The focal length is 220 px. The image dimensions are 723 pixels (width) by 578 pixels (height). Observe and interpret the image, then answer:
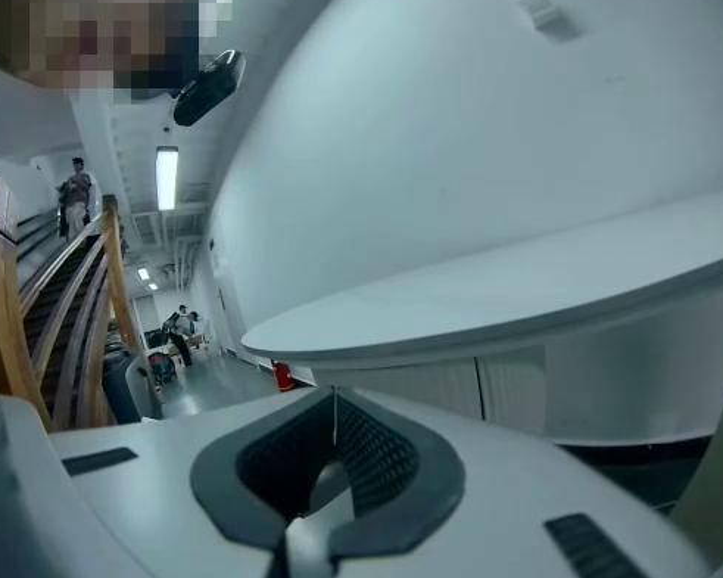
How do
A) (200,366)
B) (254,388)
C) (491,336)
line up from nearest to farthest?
1. (491,336)
2. (254,388)
3. (200,366)

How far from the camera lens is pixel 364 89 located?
2.271ft

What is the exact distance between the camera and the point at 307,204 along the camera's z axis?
1098 millimetres

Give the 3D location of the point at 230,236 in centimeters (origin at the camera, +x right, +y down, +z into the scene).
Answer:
(-139.0, -55.5, 209.7)

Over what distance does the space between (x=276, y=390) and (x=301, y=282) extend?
115.9cm

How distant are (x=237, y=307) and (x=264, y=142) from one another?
1.918m

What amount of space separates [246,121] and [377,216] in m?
1.541

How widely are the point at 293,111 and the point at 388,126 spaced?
0.682m

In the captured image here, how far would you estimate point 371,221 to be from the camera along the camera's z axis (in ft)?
2.802

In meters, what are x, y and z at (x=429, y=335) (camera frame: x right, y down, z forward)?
(0.037, 0.025, 0.118)

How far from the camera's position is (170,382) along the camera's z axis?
7.759 ft

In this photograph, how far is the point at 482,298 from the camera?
0.508 ft

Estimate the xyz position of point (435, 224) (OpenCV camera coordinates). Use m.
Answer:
(0.238, -0.204, 0.685)

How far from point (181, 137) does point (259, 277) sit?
163.7 cm

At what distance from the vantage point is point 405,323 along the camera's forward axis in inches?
6.05

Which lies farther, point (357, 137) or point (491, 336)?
point (357, 137)

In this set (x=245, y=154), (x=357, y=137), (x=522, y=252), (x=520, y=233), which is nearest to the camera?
(x=522, y=252)

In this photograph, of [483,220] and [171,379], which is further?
[171,379]

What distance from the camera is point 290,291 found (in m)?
1.436

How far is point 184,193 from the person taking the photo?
2350 mm

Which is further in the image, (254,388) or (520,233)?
(254,388)

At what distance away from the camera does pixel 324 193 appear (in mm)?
993

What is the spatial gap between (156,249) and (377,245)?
4.413 metres
